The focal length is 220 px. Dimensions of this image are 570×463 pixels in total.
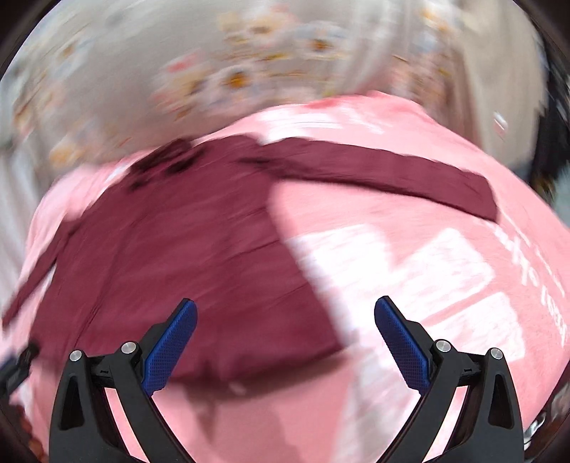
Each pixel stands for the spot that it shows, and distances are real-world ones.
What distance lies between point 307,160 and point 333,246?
0.628 ft

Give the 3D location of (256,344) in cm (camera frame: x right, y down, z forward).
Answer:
(-2.2, 7.7, 14.9)

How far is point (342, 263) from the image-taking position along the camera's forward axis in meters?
0.228

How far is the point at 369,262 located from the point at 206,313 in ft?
0.558

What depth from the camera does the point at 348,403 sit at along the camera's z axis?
130 millimetres

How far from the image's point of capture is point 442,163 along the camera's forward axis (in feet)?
1.141

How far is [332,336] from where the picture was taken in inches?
5.85

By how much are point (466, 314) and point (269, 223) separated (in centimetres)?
24.2

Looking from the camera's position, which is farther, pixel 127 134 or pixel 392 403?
pixel 127 134

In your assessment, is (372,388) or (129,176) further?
(129,176)

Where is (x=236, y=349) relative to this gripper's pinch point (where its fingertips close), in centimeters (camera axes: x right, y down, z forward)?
(-3.8, 4.4, 1.6)

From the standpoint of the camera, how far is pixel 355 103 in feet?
2.178

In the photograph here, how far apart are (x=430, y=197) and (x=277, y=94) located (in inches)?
25.30

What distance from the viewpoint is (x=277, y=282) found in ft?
0.664

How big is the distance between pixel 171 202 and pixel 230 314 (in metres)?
0.277

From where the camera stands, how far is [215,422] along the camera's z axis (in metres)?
0.126

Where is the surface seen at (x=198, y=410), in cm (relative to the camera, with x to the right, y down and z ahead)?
(-7.4, 14.4, 13.3)

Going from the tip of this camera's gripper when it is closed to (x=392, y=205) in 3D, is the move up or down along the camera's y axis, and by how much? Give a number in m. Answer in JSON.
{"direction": "up", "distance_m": 0.084}

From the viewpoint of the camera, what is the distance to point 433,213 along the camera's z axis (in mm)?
258

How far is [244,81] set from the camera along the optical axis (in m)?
0.575

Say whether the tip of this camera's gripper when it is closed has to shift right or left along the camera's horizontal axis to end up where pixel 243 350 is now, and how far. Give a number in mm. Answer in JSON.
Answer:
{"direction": "left", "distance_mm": 32}

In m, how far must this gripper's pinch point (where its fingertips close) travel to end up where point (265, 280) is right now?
0.081

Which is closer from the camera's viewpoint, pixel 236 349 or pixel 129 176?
pixel 236 349

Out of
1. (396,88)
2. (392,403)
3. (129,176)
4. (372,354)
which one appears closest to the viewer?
(392,403)

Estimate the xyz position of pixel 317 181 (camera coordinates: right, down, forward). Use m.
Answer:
(0.050, -0.094, 0.349)

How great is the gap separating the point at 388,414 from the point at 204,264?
231mm

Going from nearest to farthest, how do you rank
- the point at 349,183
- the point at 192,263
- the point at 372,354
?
1. the point at 372,354
2. the point at 192,263
3. the point at 349,183
